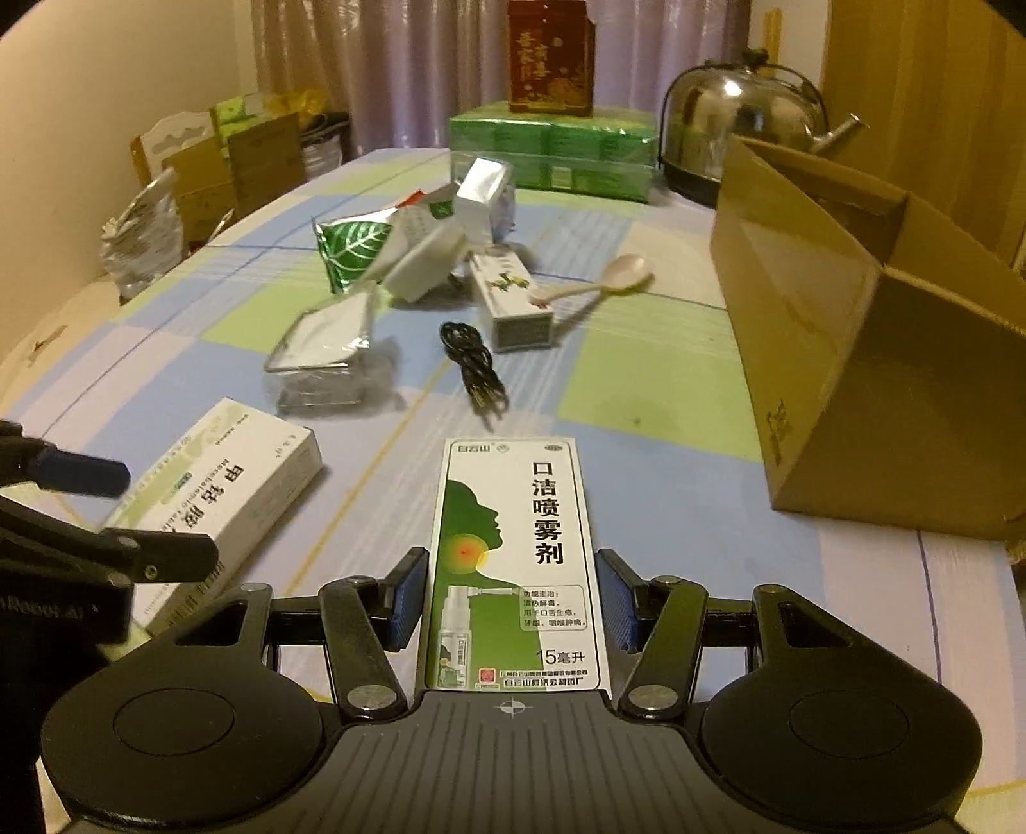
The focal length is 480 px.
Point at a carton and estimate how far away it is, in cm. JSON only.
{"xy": [885, 360], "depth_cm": 14.0}
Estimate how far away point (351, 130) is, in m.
1.421
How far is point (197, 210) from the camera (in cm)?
99.2
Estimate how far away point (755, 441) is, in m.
0.245
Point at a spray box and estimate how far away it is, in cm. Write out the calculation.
Location: (513, 565)
Edges: (430, 566), (593, 564)
Size in pixels = sqrt((593 - 430)**2 + (566 - 564)**2) = 163 px
Physical size ~ 4.5 cm
Distance = focal length * physical size / size in pixels = 480 * 4.5 / 163 = 13.3 cm
